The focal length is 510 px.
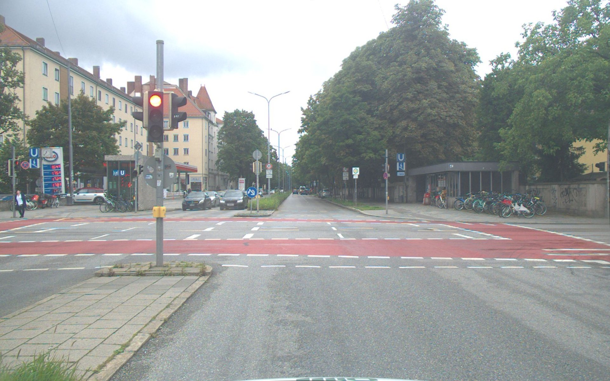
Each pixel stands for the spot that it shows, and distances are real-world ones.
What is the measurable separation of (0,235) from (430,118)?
35.4 metres

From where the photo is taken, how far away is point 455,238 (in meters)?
15.9

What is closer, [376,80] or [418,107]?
[418,107]

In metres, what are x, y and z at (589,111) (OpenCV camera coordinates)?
(17.34, -4.51, 31.85)

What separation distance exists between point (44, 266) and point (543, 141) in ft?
89.5

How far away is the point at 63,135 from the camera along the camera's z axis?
48685 mm

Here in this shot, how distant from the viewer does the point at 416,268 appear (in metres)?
9.94

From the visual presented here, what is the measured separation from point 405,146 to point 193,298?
1649 inches

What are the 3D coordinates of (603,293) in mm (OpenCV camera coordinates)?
(4474, 1547, 7812)

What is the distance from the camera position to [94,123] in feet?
165

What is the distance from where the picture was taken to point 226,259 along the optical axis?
36.7 feet

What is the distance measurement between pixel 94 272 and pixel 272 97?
4145 cm

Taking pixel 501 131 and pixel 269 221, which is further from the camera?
pixel 501 131

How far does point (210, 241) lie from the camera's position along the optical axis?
1525 centimetres

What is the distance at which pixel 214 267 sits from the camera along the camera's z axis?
9706 millimetres

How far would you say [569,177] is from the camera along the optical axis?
3181 centimetres

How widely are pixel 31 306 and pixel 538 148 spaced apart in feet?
106

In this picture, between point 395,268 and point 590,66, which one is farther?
point 590,66

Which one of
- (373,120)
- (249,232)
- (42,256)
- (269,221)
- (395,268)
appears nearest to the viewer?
(395,268)

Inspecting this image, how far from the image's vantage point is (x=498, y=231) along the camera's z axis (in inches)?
722

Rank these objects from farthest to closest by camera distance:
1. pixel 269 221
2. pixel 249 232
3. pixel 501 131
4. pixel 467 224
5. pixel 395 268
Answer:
pixel 501 131 > pixel 269 221 > pixel 467 224 > pixel 249 232 > pixel 395 268

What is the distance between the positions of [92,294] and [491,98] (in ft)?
117

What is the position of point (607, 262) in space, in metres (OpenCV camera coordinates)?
(6.42, 1.54, 11.06)
